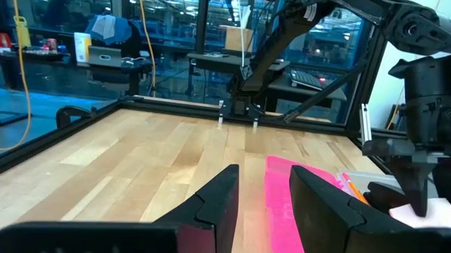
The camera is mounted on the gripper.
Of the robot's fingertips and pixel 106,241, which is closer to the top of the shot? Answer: the robot's fingertips
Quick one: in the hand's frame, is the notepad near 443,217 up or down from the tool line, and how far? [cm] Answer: 15.2 cm down
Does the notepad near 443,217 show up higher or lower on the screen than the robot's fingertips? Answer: lower
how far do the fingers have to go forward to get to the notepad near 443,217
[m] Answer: 0.160 m
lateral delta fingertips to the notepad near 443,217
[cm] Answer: 24.6 cm right
